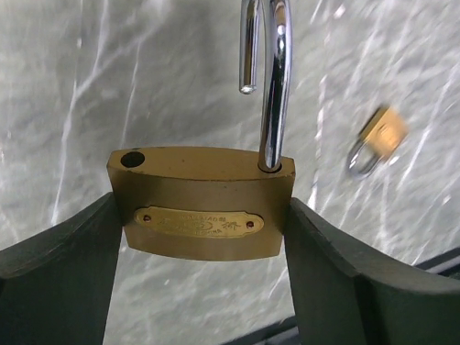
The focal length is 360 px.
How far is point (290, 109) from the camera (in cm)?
24.6
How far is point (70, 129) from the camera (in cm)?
19.1
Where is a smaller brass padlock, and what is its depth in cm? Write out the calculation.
Location: (383, 133)
Edge pixels: (352, 174), (397, 114)
Size in the image = √((397 − 352)² + (174 − 114)²) = 75 px
Real size ≈ 5.8 cm
Distance from the camera = focal length × real size / size in the image = 360 × 5.8 / 75 = 27.8 cm
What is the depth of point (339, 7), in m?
0.235
